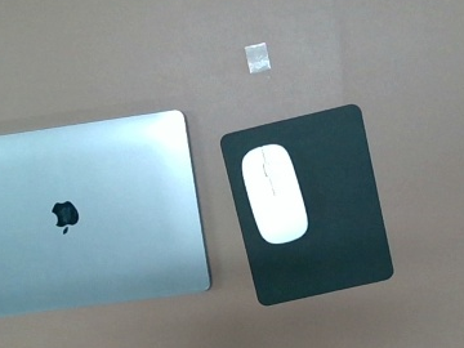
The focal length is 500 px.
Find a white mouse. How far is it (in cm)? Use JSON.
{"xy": [271, 182], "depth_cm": 57.1}
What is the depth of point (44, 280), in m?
0.593
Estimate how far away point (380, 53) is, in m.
0.551
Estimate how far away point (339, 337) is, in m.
0.598
